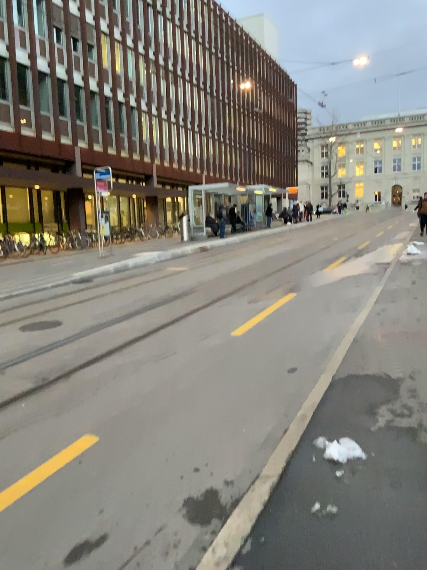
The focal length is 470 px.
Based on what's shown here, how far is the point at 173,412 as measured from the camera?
398 cm

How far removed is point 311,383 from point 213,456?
4.67ft

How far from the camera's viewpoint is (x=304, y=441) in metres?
3.18

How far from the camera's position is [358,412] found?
351 centimetres

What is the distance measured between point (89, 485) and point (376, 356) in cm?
305

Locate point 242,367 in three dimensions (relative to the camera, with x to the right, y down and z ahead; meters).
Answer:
(0.30, 0.90, 4.84)

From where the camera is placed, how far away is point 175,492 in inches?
110

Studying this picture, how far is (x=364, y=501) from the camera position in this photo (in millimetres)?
2441

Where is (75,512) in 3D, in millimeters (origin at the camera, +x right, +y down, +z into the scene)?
(-776, 1321, 2686)

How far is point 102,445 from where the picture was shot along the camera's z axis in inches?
137

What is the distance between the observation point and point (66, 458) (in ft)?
10.7

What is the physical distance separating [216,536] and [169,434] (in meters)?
1.28

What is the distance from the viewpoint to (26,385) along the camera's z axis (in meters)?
4.65

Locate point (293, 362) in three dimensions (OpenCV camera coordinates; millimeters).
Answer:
(824, 855, 4820)

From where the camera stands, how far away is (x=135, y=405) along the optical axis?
13.7 feet

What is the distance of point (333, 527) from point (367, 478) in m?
0.51
